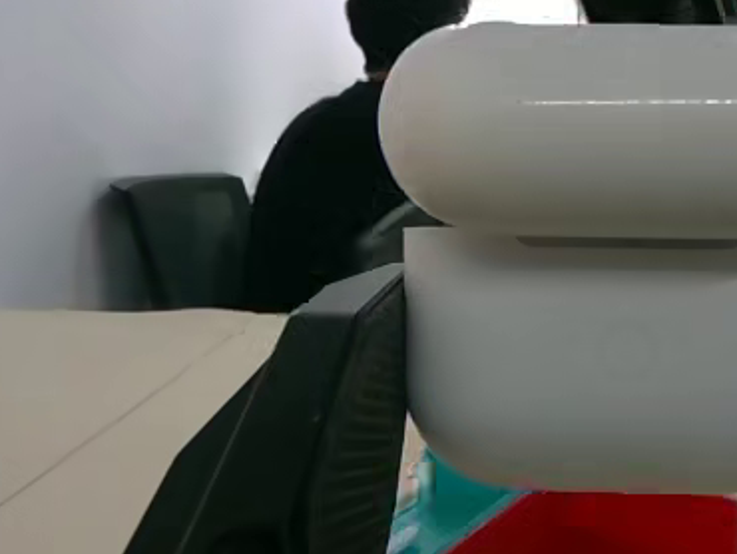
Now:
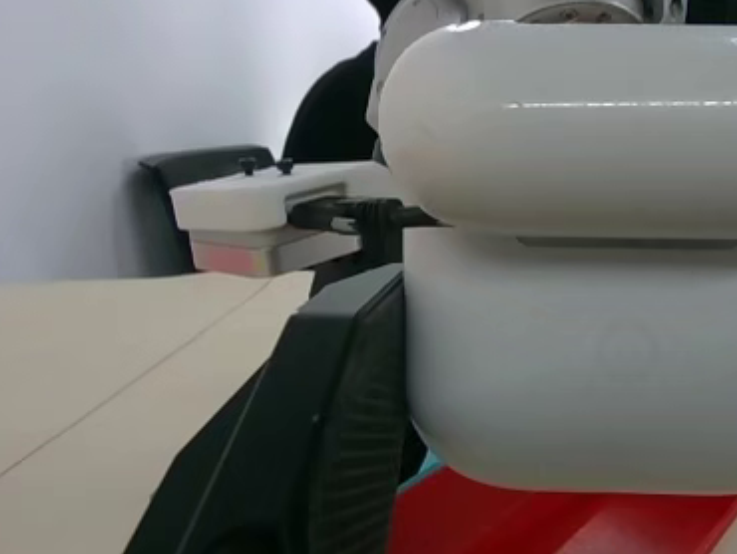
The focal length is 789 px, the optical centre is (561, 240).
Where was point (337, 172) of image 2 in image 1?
moved
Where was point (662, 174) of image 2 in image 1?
moved
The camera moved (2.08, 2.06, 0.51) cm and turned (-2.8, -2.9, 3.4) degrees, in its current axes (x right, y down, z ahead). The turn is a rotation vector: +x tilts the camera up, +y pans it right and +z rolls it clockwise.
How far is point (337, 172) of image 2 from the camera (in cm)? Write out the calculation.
Match in image 1: it moved, so can't triangulate
Depth by eye ≈ 22.3 cm
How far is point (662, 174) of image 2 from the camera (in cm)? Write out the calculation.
Match in image 1: it moved, so can't triangulate
Depth by eye ≈ 7.7 cm
